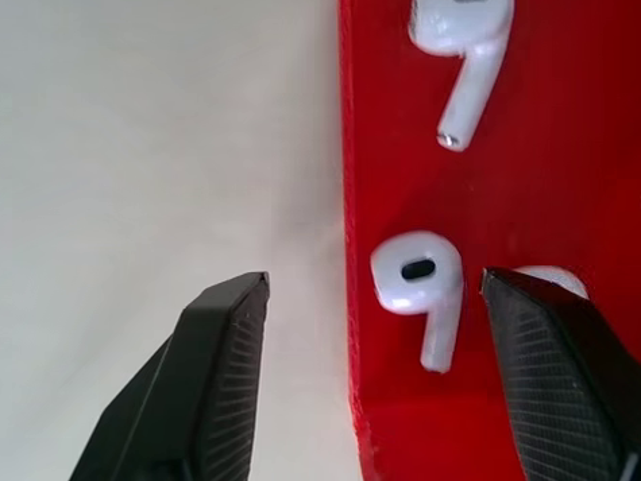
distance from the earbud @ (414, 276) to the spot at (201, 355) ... 6.1 cm
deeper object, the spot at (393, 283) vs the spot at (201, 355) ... The spot at (393, 283)
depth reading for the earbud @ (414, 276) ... 11.7 cm
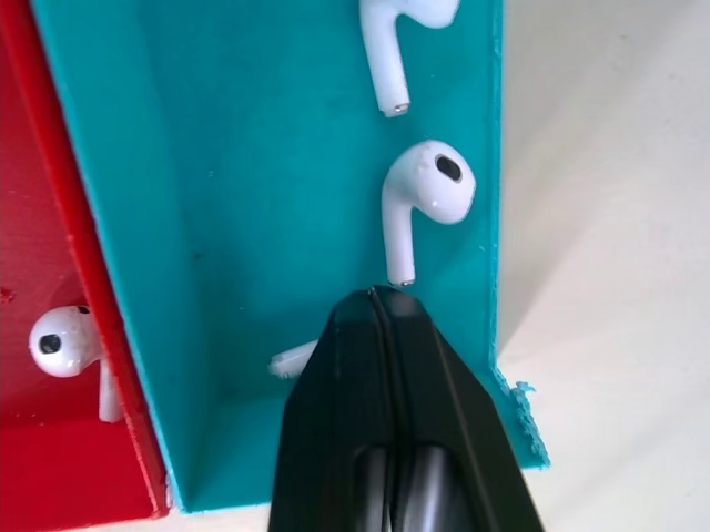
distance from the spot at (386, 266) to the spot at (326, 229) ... 1.9 cm
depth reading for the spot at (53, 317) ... 11.8 cm
